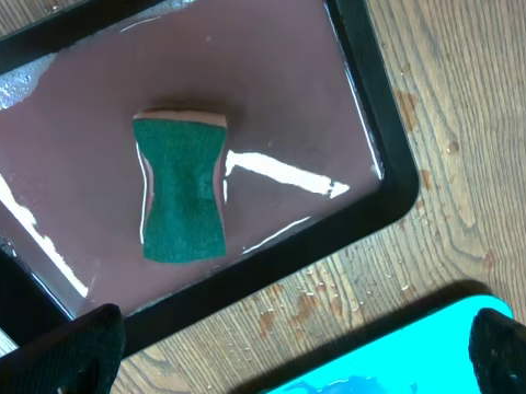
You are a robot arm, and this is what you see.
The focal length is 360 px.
<question>How far must the jaws travel forward to reach the level of the sponge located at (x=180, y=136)? Roughly is fine. Don't use digits.</question>
<answer>One hundred twenty-four millimetres</answer>
<question>Looking through the gripper camera, what's the vertical distance between the gripper's aim line and the sponge? Roughly is fine. Don't use digits.</question>
<answer>Up sixteen millimetres</answer>
<question>How far should the hand move laterally to line up with the sponge? Roughly is fine. Don't use digits.</question>
<answer>Left sixty-six millimetres</answer>
